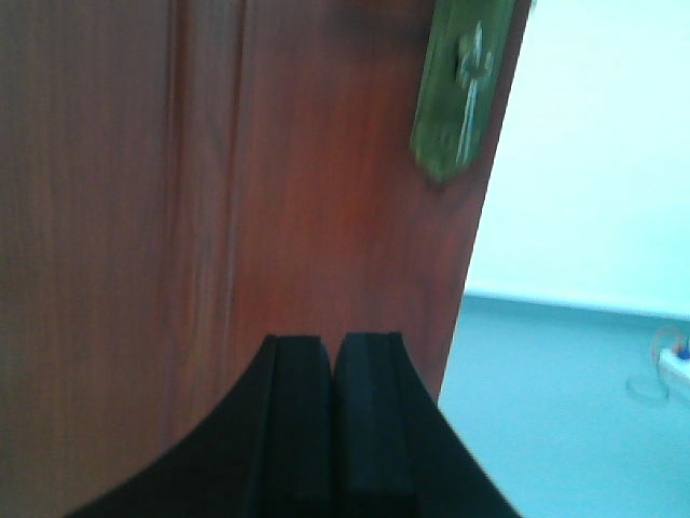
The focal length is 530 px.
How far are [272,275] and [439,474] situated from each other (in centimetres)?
40.0

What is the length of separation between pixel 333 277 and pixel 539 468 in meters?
1.66

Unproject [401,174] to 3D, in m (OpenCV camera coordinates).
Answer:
(0.056, -0.050, 0.430)

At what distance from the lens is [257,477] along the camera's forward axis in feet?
0.23

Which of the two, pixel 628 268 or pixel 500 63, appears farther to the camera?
pixel 628 268

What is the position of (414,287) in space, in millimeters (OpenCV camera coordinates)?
(75, 47, 489)

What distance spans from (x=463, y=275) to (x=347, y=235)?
12.7cm

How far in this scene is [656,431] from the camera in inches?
81.46

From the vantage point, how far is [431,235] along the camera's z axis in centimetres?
49.5

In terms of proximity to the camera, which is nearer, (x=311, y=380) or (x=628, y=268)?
(x=311, y=380)

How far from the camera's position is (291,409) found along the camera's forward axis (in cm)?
8.7

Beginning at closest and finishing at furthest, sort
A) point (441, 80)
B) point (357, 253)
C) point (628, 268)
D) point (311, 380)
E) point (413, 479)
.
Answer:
point (413, 479)
point (311, 380)
point (441, 80)
point (357, 253)
point (628, 268)

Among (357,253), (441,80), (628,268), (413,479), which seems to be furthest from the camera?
(628,268)

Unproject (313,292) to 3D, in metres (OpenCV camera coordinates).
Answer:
(-0.017, 0.050, 0.477)

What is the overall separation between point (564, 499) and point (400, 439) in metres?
1.92

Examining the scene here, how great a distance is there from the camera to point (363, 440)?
0.259 ft

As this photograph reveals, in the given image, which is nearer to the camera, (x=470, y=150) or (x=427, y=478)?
(x=427, y=478)

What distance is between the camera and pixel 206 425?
81 mm

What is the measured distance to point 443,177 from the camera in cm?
46.0

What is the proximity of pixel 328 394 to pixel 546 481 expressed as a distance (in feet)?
6.38

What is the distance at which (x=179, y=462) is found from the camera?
0.07 meters

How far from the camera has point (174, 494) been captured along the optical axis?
0.07 metres

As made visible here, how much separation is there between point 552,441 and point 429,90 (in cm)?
189.6
